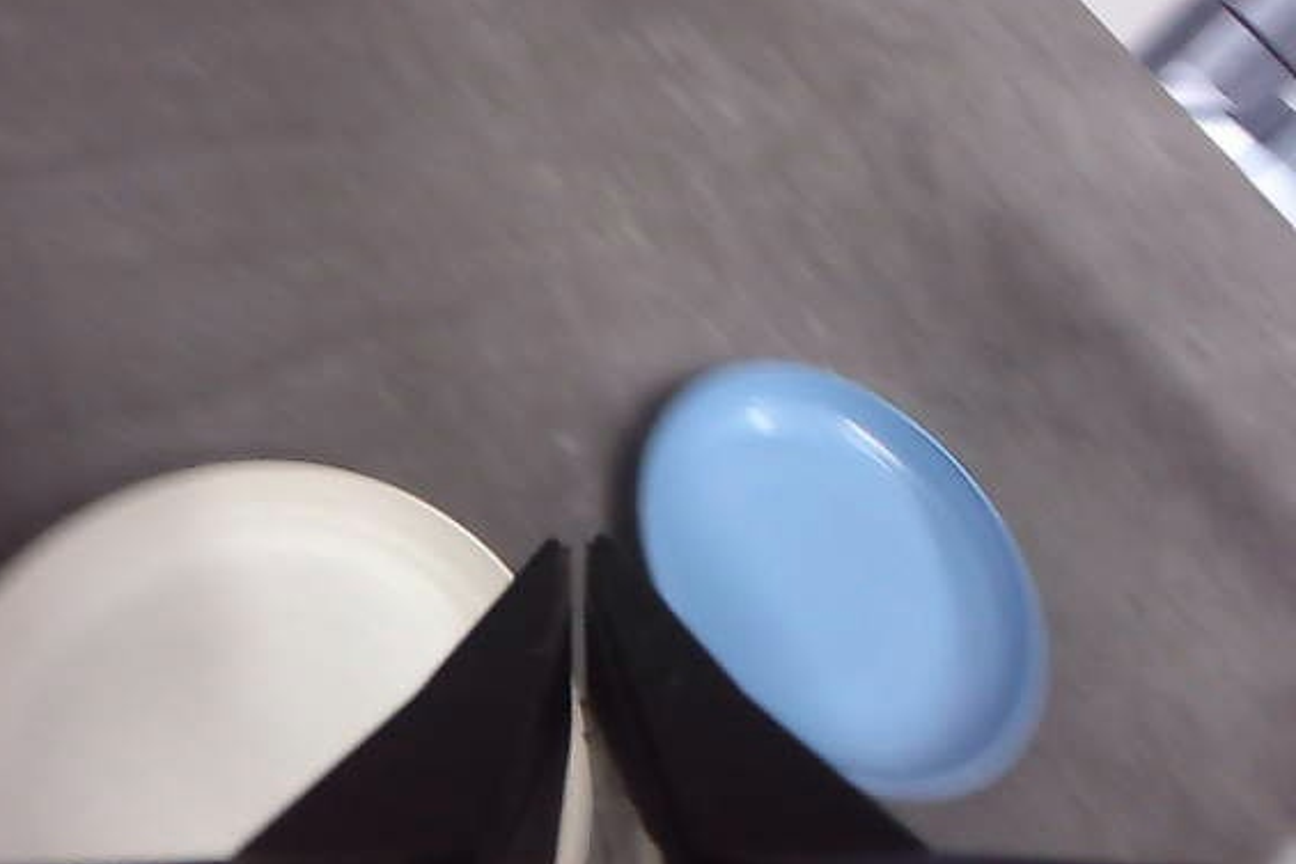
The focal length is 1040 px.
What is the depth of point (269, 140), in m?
0.51
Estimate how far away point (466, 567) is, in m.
0.39
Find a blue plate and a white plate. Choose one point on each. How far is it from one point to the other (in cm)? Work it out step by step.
Blue plate: pixel (824, 546), depth ~ 48.1 cm
White plate: pixel (177, 661), depth ~ 34.9 cm
Gap across the image ~ 24.7 cm
Depth gap = 48.1 - 34.9 = 13.2 cm
Straight-line distance = sqrt(gap across the image**2 + depth gap**2) = sqrt(24.7**2 + 13.2**2) = 28.0 cm
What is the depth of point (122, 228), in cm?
44.3
